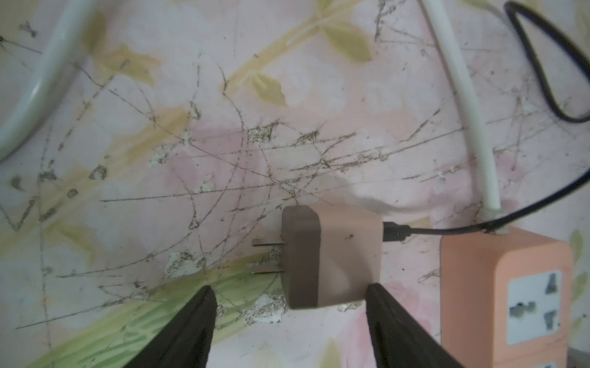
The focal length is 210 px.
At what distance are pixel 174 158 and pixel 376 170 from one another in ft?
0.358

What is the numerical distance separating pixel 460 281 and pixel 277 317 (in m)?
0.106

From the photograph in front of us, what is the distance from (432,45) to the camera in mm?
118

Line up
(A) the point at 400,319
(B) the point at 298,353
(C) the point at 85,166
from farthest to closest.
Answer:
1. (B) the point at 298,353
2. (C) the point at 85,166
3. (A) the point at 400,319

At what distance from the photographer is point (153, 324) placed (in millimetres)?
109

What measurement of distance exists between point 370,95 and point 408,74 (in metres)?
0.026

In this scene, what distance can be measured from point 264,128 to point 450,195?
4.71 inches

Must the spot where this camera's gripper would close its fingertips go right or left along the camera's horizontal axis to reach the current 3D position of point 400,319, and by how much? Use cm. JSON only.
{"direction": "right", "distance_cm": 3.8}

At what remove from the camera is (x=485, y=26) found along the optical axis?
122mm

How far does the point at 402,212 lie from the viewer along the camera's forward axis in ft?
0.407

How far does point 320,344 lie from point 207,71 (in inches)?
6.15

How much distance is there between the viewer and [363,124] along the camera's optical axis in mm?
116

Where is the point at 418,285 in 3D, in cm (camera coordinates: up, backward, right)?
(-6.2, -12.9, 7.9)

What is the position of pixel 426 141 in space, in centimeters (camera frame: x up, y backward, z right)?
(2.1, -12.3, 8.1)

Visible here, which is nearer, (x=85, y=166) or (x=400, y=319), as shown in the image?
(x=400, y=319)

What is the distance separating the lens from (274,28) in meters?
0.105

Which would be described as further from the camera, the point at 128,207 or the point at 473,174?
the point at 473,174

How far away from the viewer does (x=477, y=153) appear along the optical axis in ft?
0.403

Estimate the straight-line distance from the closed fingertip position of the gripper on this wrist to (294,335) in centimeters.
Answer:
4.4

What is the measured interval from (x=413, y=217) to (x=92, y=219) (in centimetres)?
17.2

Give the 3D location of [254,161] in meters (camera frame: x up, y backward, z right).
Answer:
(0.009, -0.109, -0.019)

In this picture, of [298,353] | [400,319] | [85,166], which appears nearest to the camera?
[400,319]

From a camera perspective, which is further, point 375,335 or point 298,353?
point 298,353

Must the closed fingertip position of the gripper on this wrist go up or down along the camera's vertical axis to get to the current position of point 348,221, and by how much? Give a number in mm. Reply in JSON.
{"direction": "up", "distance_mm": 33}

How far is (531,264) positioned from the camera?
0.103 meters

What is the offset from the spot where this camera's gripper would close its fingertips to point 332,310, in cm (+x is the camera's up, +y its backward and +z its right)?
(-2.3, -2.8, 2.5)

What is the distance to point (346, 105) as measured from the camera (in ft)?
0.373
